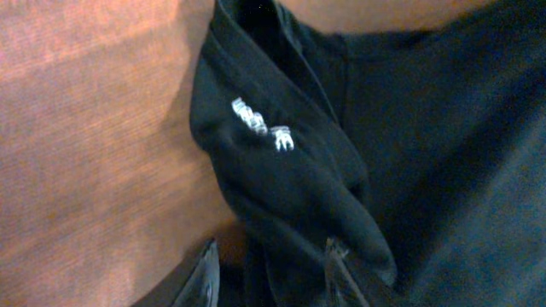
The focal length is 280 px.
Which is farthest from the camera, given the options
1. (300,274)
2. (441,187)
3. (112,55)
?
(441,187)

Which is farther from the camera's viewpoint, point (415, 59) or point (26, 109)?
point (415, 59)

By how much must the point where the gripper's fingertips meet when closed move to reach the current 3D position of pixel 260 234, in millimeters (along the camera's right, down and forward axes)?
(-6, 9, 54)

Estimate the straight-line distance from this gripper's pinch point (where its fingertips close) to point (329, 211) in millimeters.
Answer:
58

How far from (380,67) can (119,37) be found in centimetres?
17.3

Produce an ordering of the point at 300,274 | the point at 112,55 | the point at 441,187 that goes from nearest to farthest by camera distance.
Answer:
the point at 300,274
the point at 112,55
the point at 441,187

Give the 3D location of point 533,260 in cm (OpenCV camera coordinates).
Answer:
(17.7, 7.3, 18.7)

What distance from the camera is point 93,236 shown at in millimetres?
148

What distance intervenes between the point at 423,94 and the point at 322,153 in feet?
0.338

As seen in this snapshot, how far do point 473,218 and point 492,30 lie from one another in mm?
157

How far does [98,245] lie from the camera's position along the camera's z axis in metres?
0.148

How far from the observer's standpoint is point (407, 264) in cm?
16.9

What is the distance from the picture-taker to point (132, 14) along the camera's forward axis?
6.73 inches

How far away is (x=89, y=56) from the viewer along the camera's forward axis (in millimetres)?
162

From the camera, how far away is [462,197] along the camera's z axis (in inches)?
7.17

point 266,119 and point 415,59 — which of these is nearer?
point 266,119

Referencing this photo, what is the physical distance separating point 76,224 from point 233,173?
0.290 feet

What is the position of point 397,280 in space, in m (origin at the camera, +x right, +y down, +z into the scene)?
(0.074, 0.077, 0.166)

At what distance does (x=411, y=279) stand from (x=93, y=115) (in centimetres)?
21.1

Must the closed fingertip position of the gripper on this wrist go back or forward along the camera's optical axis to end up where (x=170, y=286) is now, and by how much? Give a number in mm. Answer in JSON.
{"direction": "back", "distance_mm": 33}

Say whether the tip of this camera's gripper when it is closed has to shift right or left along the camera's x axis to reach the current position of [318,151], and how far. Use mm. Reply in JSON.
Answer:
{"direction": "right", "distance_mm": 26}

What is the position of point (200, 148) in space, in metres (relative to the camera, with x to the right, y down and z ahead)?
(-0.044, -0.003, 0.165)

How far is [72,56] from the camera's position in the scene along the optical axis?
0.526ft

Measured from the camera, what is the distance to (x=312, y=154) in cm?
15.3

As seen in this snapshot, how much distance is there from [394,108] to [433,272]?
10.9 centimetres

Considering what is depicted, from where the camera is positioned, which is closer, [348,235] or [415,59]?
[348,235]

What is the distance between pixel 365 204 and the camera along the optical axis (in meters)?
0.176
